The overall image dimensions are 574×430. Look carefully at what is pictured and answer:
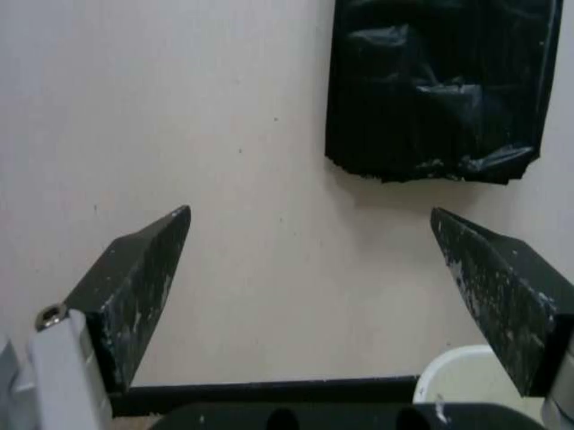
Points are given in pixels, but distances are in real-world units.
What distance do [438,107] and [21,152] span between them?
69.2cm

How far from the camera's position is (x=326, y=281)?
582 millimetres

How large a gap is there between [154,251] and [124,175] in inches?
19.30

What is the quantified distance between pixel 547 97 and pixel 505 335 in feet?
1.67

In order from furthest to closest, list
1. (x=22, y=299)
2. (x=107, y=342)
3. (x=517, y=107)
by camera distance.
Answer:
(x=22, y=299) → (x=517, y=107) → (x=107, y=342)

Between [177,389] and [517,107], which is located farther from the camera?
[177,389]

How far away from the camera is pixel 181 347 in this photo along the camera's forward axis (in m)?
0.60

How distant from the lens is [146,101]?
19.09 inches

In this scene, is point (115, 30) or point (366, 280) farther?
point (366, 280)

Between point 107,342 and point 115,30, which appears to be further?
point 115,30

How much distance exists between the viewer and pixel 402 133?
453mm

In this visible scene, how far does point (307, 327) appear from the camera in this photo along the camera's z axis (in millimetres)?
607

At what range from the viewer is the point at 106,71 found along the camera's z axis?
0.47 meters

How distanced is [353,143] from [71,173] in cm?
49.0

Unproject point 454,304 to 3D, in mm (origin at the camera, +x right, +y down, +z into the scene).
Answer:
(353, 136, 607)

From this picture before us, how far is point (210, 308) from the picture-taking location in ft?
1.92

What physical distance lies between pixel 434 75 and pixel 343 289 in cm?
32.7

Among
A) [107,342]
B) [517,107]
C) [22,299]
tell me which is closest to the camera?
[107,342]

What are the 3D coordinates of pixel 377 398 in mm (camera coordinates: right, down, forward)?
(205, 304, 651)

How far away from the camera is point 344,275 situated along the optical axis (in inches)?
22.85

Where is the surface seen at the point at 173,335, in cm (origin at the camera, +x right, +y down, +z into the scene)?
(-23.2, 18.2, 59.9)

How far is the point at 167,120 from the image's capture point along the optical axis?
49.3 cm

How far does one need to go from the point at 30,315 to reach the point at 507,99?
0.89m
